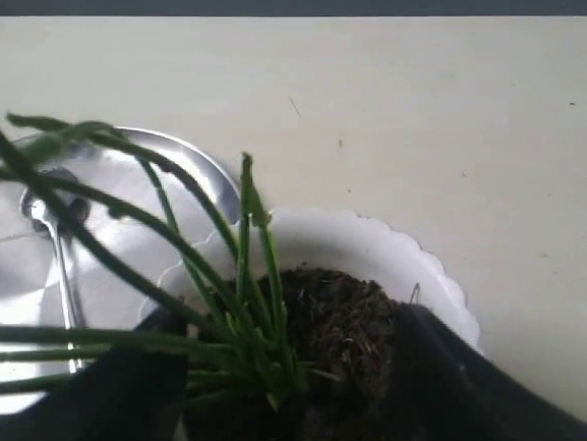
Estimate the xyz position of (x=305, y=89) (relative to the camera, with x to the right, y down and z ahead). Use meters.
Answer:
(0.010, -0.108, 0.408)

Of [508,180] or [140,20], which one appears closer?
[508,180]

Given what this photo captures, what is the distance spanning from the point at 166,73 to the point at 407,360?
0.393m

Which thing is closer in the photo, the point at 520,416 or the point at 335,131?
the point at 520,416

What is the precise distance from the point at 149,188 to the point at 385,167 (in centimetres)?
16.5

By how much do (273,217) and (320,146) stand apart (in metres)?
0.160

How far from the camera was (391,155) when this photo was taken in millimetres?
351

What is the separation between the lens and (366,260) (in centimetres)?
21.2

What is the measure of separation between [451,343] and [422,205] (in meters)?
0.233

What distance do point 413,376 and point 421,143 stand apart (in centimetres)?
27.4

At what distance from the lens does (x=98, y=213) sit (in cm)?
34.2

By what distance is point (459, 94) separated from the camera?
0.384 metres

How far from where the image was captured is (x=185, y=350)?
0.113 meters

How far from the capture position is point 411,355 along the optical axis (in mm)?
105

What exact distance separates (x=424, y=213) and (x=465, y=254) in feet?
0.122

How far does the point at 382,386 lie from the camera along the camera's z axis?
0.640 feet

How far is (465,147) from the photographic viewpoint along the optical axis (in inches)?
13.73

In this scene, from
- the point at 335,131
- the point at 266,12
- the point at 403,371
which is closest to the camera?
the point at 403,371

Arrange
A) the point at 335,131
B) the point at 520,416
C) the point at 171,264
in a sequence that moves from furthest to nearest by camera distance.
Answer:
the point at 335,131 → the point at 171,264 → the point at 520,416

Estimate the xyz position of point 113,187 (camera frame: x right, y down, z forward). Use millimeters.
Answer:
(-127, -23, 355)

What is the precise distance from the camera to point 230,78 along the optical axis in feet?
1.400

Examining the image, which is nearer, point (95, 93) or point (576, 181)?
point (576, 181)

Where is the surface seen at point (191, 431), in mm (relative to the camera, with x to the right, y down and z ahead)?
(-36, 74, 180)
